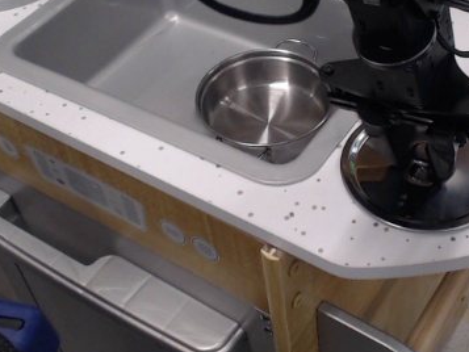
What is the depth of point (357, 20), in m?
0.366
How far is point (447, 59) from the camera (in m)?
0.422
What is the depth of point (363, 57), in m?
0.376
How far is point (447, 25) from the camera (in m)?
0.409
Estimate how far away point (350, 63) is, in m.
0.434
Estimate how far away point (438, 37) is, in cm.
39.9
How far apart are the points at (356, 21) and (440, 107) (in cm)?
6.9
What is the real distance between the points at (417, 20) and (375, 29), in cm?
2.0
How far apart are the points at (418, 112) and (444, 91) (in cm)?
2.4
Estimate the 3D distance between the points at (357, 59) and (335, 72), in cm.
1.4
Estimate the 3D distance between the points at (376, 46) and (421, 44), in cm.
2.1
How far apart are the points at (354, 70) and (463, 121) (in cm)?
6.5
